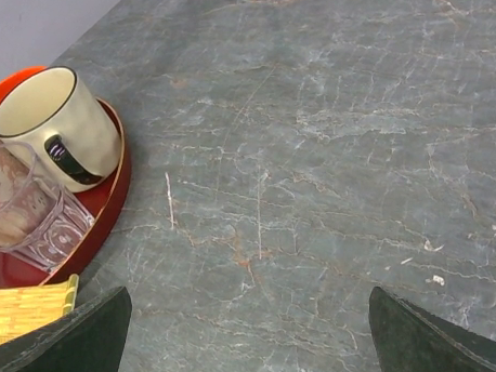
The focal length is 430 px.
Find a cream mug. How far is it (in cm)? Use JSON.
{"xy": [87, 149], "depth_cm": 38.1}
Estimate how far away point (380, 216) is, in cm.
30.1
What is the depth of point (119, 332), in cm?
14.0
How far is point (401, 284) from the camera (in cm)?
27.1
